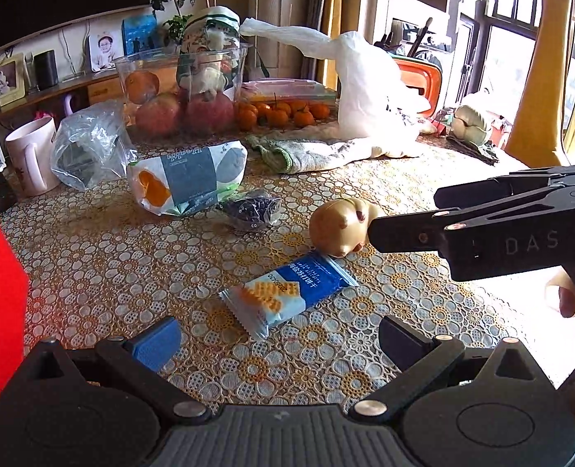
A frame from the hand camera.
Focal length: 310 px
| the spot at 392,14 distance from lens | 1.392m |
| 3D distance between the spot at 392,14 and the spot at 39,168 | 1.870m |
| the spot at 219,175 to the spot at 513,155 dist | 0.913m |
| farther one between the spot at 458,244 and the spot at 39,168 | the spot at 39,168 |
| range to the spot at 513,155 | 0.746m |
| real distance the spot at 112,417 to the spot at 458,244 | 0.114m |
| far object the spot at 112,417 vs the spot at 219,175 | the spot at 219,175 |
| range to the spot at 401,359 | 0.107m |
